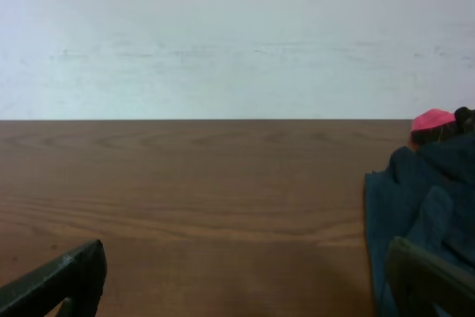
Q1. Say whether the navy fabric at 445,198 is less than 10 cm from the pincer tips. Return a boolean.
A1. false

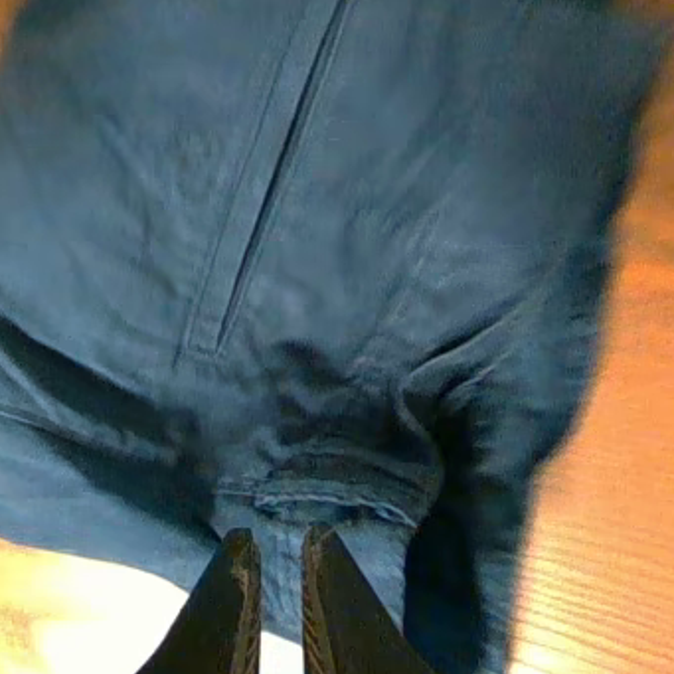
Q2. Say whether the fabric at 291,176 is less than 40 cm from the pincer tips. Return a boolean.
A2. true

